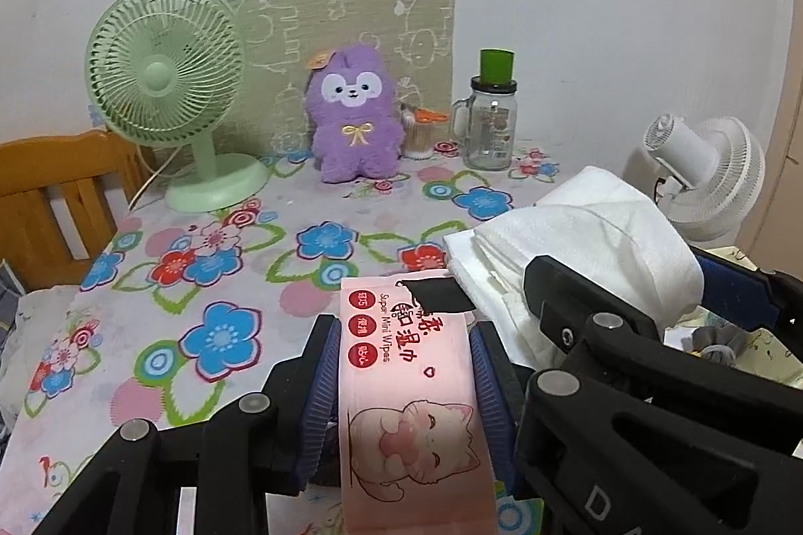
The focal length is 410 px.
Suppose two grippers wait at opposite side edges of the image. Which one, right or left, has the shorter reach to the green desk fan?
left
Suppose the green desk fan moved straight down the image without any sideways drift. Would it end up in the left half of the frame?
yes
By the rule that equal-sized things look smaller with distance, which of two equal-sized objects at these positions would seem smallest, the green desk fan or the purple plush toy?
the purple plush toy
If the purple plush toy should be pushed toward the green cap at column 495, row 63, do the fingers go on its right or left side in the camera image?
left
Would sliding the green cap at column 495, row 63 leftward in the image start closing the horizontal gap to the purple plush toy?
yes
